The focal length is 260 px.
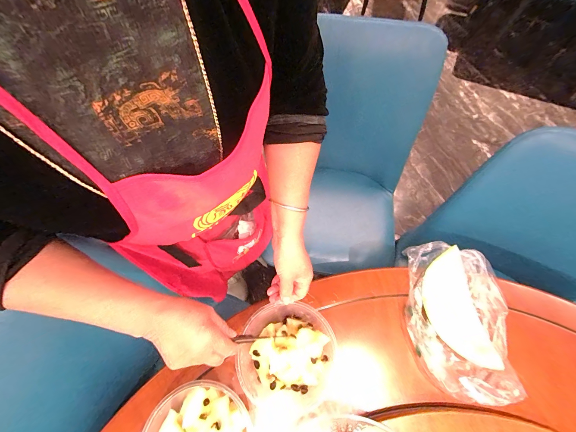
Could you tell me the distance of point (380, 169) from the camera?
888 mm

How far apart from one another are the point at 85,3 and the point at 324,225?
778 millimetres

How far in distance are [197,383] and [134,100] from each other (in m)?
0.42

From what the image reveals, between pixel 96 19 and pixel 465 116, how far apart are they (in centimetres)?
197.1

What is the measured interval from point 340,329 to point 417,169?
1.24 meters

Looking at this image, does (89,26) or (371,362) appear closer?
(89,26)

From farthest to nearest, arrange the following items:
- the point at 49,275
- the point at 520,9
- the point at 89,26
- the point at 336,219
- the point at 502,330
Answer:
the point at 520,9, the point at 336,219, the point at 502,330, the point at 49,275, the point at 89,26

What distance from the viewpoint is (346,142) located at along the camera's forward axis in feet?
2.73

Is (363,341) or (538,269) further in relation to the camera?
(538,269)

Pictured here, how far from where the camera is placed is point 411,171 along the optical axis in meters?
1.47

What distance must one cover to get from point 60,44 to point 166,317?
0.31m

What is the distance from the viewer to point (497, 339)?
478mm

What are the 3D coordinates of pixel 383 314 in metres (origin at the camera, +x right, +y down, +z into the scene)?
(0.191, 0.199, 0.522)

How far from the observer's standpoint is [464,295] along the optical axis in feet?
1.58

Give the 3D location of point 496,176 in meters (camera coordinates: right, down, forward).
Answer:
(0.456, -0.087, 0.568)

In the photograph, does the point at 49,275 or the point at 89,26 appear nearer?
the point at 89,26

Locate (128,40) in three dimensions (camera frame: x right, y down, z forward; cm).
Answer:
(-9.7, -10.6, 15.7)

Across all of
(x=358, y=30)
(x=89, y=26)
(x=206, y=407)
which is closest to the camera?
(x=89, y=26)

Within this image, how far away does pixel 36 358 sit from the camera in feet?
1.61

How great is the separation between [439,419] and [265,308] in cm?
33.6

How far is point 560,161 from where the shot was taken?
0.50m

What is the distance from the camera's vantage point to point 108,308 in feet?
1.04

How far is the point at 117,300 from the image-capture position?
323 millimetres
